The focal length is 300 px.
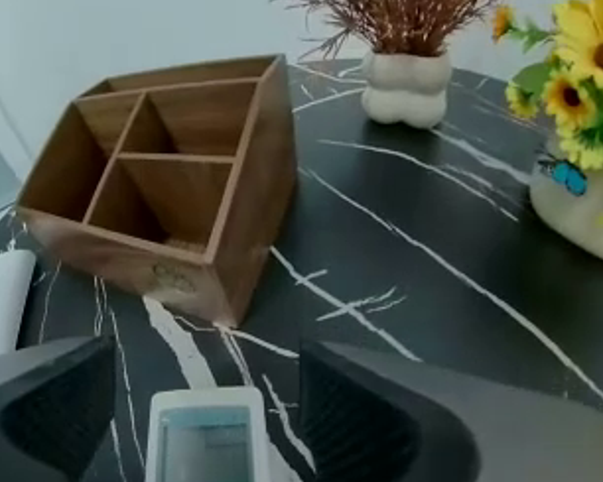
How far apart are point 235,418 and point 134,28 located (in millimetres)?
1535

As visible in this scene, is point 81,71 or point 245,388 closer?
point 245,388

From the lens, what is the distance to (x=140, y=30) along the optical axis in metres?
1.024

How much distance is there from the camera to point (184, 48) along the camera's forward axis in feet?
3.736

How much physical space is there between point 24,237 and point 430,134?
1.527ft

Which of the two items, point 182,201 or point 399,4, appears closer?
point 182,201

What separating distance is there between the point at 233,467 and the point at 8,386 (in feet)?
0.380

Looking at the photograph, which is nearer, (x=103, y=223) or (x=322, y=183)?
(x=103, y=223)

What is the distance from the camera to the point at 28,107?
88.2 cm

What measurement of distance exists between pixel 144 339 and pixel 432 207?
241mm

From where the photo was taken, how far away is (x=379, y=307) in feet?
0.645

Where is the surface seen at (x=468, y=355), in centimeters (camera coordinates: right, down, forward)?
(10.0, 6.7, 17.4)

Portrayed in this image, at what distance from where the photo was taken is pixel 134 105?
190mm

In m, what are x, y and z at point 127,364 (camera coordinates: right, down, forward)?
(-0.105, 0.084, 0.163)

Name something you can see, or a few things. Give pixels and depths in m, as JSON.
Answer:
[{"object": "small screen", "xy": [207, 451], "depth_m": 0.127}, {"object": "container", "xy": [245, 191], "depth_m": 0.156}]

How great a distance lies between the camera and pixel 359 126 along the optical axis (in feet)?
1.121

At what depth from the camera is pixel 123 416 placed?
5.64 inches

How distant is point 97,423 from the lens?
6.9 cm
